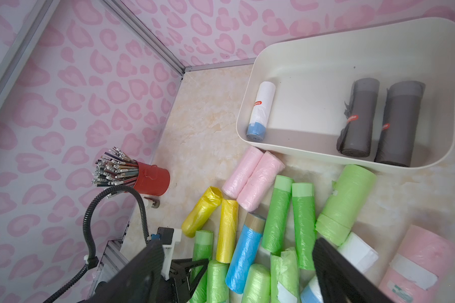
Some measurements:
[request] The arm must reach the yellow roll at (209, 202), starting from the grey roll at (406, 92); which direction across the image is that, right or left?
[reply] left
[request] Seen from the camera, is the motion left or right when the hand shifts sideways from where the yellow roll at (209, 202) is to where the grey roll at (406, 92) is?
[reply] right
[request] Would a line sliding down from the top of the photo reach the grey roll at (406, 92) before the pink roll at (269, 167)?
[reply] yes
